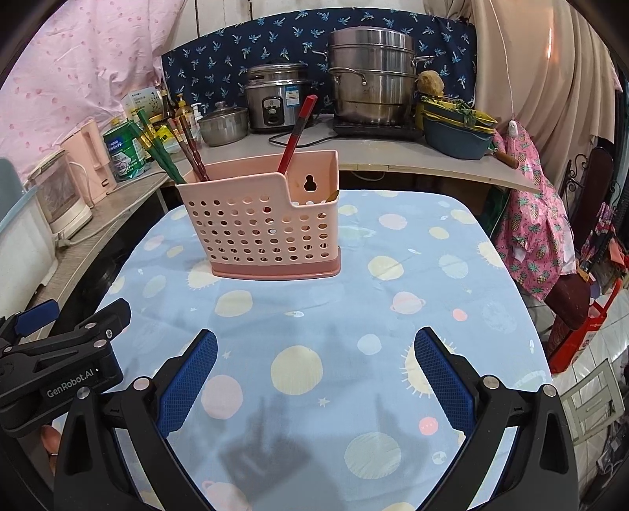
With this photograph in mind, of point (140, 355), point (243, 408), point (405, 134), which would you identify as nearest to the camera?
point (243, 408)

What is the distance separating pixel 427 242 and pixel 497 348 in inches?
7.64

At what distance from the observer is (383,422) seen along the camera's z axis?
0.591ft

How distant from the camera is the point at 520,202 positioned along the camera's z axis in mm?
567

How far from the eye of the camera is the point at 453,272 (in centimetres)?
30.0

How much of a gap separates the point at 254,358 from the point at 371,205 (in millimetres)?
330

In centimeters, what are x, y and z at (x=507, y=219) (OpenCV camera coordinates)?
(64.5, -15.3, 62.6)

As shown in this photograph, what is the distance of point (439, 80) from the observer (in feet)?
1.911

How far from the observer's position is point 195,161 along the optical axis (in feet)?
0.878

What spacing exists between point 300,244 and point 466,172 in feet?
1.600

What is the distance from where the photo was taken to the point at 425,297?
0.275 metres

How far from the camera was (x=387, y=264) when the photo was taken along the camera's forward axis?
321mm

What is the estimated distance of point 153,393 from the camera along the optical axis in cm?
6.1

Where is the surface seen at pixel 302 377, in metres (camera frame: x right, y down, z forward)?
(-0.013, 0.111, 0.220)

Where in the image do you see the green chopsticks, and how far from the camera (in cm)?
(157, 151), 19.9 cm

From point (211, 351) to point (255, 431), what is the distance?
13.8cm

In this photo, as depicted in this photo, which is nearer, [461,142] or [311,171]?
[311,171]

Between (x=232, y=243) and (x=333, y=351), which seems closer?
(x=333, y=351)
